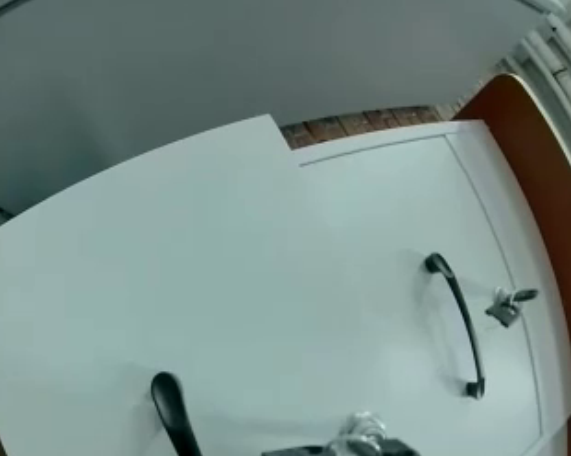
### Say the depth of the surface at 424,342. (in centimetres)
18.0

### Next, the distance between the surface at 389,92 and the surface at 174,416. (in centimetres)
98.0

### Less than 40 cm between the lens and the surface at 463,307? Reply YES or NO.
YES.

### Next: the surface at 227,107 or the surface at 389,92, which is closer to the camera?
surface at 227,107

### How far away does the surface at 174,416 sit from the point where this was shot? (in centimetres)
8.7

### Depth order question: does the surface at 387,249 come after the surface at 446,111 going away from the camera? Reply YES or NO.
NO.

### How far is the surface at 446,111 to the surface at 463,307? (in centimetres)
122.2

### Work out how far the surface at 424,342 is from the surface at 387,249. (in centimetres)
7.0

